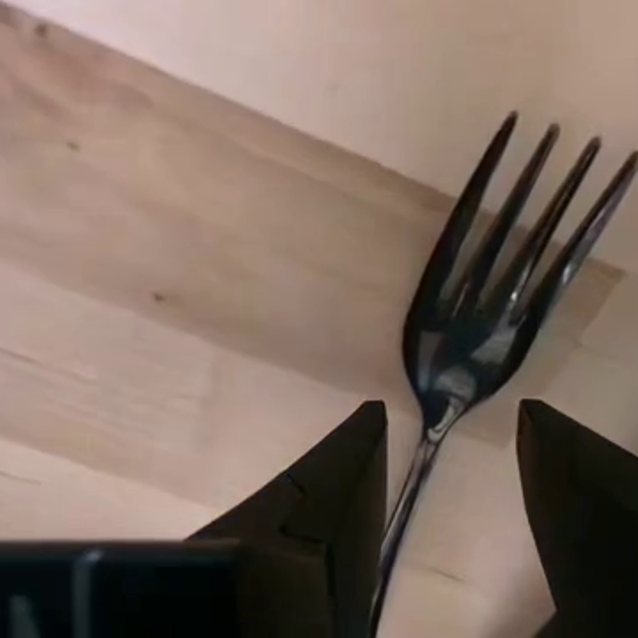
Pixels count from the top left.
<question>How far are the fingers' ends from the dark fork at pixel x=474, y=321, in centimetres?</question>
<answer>The dark fork at pixel x=474, y=321 is 2.2 centimetres away.</answer>
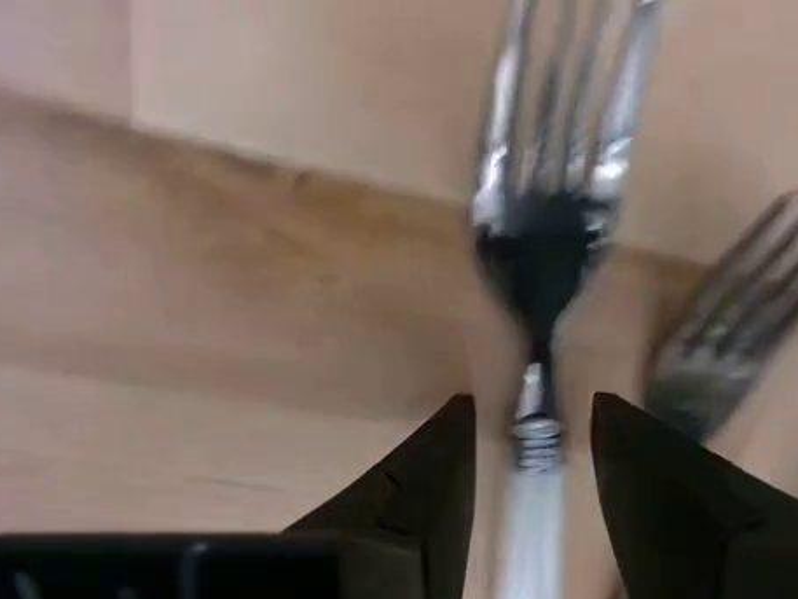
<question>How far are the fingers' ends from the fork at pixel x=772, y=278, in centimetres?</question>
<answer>The fork at pixel x=772, y=278 is 4.9 centimetres away.</answer>
